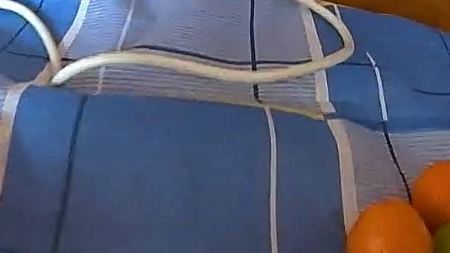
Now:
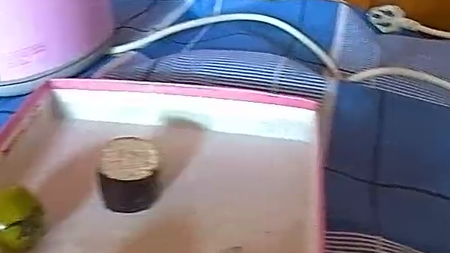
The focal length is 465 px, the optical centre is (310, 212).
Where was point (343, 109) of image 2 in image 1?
[25, 137]
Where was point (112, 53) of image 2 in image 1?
out of view
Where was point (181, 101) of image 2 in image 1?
out of view
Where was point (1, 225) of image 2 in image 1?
out of view
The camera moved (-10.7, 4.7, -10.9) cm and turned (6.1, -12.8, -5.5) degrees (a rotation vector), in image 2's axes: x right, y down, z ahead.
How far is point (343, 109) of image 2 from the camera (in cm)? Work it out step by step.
In image 1: (25, 137)
Lens distortion: too large to triangulate
Depth by eye ~ 31.6 cm
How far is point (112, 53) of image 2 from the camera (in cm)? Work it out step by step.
In image 1: out of view, so can't triangulate
Depth by eye ~ 35.0 cm
